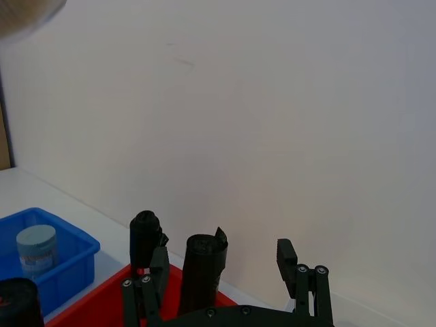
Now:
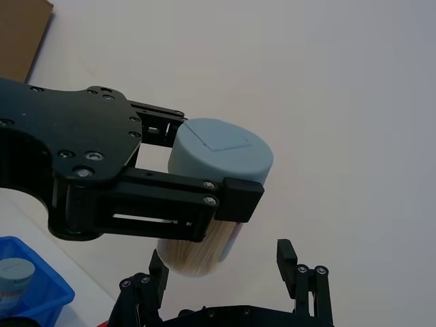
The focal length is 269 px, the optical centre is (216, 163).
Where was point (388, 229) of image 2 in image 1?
[411, 84]
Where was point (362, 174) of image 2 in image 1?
[365, 22]
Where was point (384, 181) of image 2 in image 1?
[397, 21]
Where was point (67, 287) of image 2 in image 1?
[91, 239]
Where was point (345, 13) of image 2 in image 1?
out of view
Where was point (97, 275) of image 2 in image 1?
[127, 221]
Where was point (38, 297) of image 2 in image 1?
[72, 252]
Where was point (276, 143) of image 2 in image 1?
[251, 23]
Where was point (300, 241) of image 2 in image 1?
[305, 132]
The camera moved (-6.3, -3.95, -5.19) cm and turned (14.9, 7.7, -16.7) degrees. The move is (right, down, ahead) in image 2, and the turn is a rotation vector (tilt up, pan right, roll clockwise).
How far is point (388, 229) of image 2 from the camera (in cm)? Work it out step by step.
Match in image 1: (411, 84)
Lens distortion: small
With the camera's turn undone = (411, 84) rotated by (-14.9, -7.7, 16.7) degrees = (362, 207)
Disparity in x = 362 - 388 = -26 px
Pixels from centre = 362 - 216 = 146 px
Depth = (focal length · move right - pixels from centre · move ahead) / disparity = (269 · (-6.3) - 146 · (-5.19)) / (-26) = (-1694.7 - (-757.74)) / (-26) = -936.96 / (-26) = 36.0 cm
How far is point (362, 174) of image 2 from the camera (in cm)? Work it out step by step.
Match in image 1: (365, 22)
Lens distortion: small
With the camera's turn undone = (365, 22) rotated by (-14.9, -7.7, 16.7) degrees = (332, 143)
Disparity in y = 143 - 174 = -31 px
Pixels from centre = 143 - 163 = -20 px
Depth = (focal length · move down - pixels from centre · move ahead) / disparity = (269 · (-3.95) - (-20) · (-5.19)) / (-31) = (-1062.55 - 103.8) / (-31) = -1166.35 / (-31) = 37.6 cm
